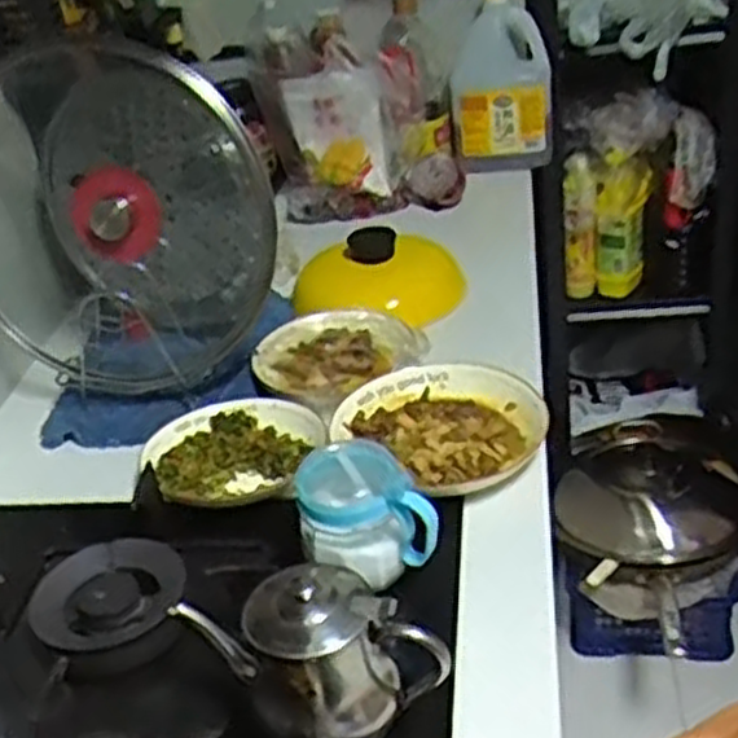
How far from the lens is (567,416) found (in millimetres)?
1872

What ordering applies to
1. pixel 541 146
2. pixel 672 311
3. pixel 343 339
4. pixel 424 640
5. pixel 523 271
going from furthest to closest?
pixel 672 311 > pixel 541 146 > pixel 523 271 > pixel 343 339 > pixel 424 640

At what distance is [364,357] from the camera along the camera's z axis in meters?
1.064

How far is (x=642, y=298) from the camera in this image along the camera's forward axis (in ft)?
6.061

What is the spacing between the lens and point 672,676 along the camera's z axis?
5.326 ft

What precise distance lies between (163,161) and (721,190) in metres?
0.889

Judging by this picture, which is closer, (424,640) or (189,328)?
(424,640)

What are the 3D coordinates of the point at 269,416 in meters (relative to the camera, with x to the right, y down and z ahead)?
(-0.097, 0.046, 1.002)

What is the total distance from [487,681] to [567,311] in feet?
3.892

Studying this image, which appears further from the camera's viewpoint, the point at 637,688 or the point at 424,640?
the point at 637,688

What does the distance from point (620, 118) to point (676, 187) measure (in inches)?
5.62

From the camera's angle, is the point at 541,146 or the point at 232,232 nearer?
the point at 232,232

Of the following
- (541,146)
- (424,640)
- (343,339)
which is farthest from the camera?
(541,146)

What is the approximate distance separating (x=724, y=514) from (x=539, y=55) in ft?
2.533

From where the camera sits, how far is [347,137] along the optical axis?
1.449m

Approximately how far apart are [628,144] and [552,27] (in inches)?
9.09

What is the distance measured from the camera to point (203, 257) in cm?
114.5

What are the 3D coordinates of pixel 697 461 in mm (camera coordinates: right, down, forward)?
(530, 150, 1666)

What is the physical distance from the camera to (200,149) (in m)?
1.094

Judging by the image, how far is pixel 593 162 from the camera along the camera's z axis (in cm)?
168.0

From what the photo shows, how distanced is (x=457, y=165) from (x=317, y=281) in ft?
0.957

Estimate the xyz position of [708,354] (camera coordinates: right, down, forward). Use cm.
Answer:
(62.4, -2.7, 190.4)

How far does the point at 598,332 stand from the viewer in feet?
6.435
